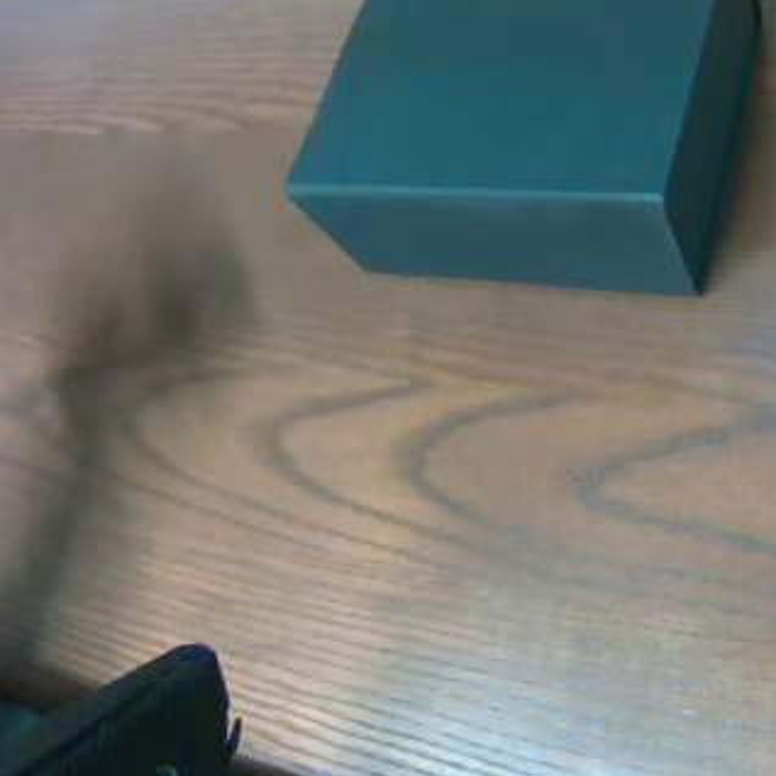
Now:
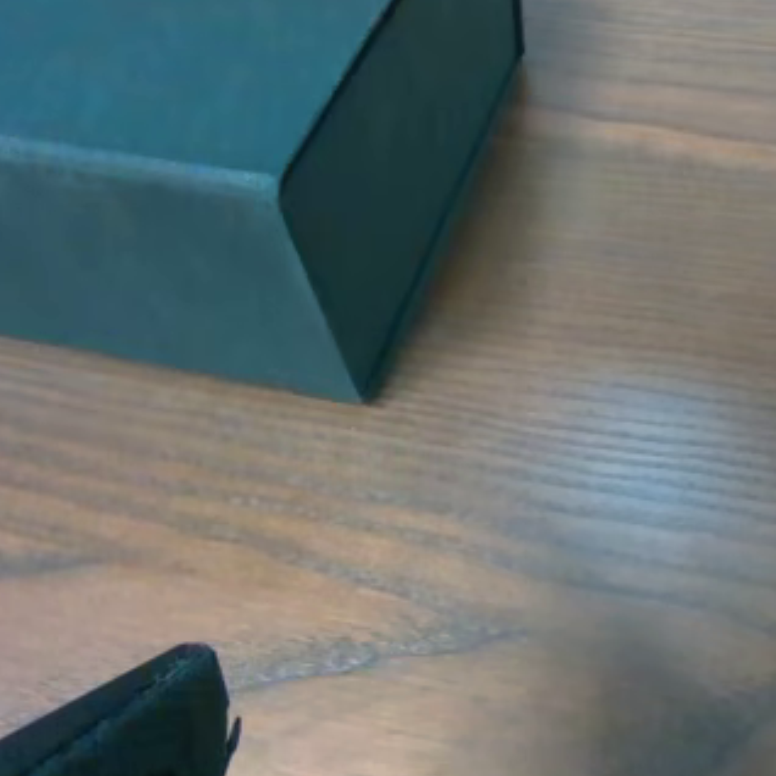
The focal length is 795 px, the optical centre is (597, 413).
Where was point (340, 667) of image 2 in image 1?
[709, 440]
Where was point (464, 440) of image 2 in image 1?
[759, 312]
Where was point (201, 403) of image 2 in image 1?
[604, 307]
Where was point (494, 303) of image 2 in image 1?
[766, 222]
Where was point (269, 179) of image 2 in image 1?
[659, 196]
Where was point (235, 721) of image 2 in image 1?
[662, 469]
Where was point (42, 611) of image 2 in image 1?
[554, 424]
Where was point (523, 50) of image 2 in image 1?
[762, 20]
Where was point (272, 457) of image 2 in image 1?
[650, 334]
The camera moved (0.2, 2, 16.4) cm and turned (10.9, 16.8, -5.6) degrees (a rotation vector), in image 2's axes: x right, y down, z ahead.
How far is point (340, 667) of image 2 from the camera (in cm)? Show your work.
Match in image 1: (709, 440)
Lens distortion: small
With the camera's turn undone = (709, 440) rotated by (-10.9, -16.8, 5.6) degrees = (463, 595)
Disparity in x = 463 − 340 = 123 px
Pixels from centre = 463 − 597 = -134 px
Depth = (focal length × move right − pixels from centre × move ahead) ÷ disparity = (795 × 0.2 − (-134) × 16.4) ÷ 123 = (159 − (-2197.6)) ÷ 123 = 2356.6 ÷ 123 = 19.2 cm
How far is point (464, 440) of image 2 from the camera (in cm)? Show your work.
Match in image 1: (759, 312)
Lens distortion: small
With the camera's turn undone = (759, 312) rotated by (-10.9, -16.8, 5.6) degrees = (524, 470)
Disparity in x = 524 − 464 = 60 px
Pixels from centre = 524 − 597 = -73 px
Depth = (focal length × move right − pixels from centre × move ahead) ÷ disparity = (795 × 0.2 − (-73) × 16.4) ÷ 60 = (159 − (-1197.2)) ÷ 60 = 1356.2 ÷ 60 = 22.6 cm
